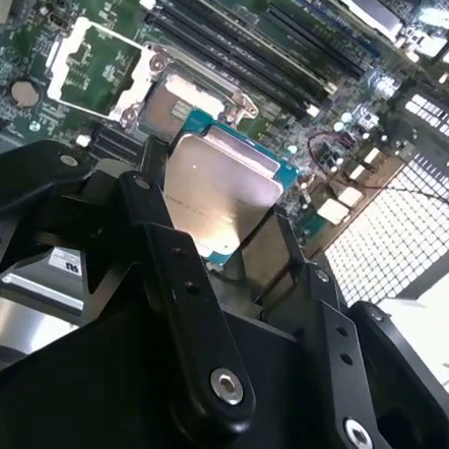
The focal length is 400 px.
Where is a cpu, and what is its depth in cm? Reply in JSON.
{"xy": [216, 190], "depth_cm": 13.5}
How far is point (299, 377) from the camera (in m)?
0.080
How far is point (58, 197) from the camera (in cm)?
9.5
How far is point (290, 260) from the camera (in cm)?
12.6
